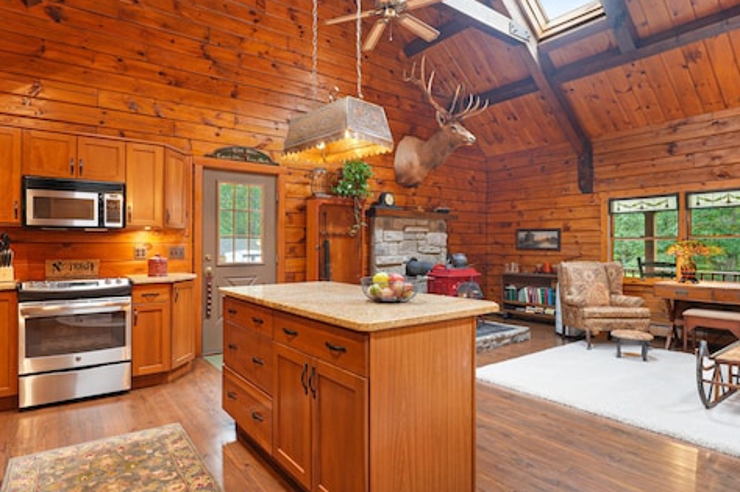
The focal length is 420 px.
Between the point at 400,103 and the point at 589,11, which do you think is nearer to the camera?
the point at 589,11

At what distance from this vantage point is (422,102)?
23.7ft

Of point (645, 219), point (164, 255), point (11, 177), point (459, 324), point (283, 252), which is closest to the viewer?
point (459, 324)

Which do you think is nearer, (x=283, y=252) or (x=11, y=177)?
(x=11, y=177)

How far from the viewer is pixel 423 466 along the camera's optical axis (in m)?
1.79

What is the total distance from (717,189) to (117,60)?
7.29m

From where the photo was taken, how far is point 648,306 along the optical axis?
255 inches

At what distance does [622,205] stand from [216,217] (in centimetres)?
587

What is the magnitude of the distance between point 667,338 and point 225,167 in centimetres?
579

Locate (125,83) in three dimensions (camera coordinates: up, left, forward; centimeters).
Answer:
(166, 252, 413)

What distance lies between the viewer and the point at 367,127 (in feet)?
7.96

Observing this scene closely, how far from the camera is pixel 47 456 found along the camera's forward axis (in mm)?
2250

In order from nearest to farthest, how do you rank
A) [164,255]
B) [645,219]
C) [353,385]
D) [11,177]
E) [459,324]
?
[353,385]
[459,324]
[11,177]
[164,255]
[645,219]

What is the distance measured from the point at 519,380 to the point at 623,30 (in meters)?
4.29

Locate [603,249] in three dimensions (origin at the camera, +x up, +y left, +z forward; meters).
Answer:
(-0.07, -3.46, 6.90)

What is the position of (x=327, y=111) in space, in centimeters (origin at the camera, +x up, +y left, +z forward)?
(77, 26, 246)

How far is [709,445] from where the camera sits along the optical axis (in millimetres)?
2812

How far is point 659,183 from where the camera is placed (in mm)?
6444

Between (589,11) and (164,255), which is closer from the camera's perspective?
(164,255)

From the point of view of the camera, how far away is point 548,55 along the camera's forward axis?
20.6 feet

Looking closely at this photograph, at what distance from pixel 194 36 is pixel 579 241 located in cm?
625

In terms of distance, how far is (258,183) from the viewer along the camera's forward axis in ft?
16.7

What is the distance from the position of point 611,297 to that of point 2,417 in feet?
21.6
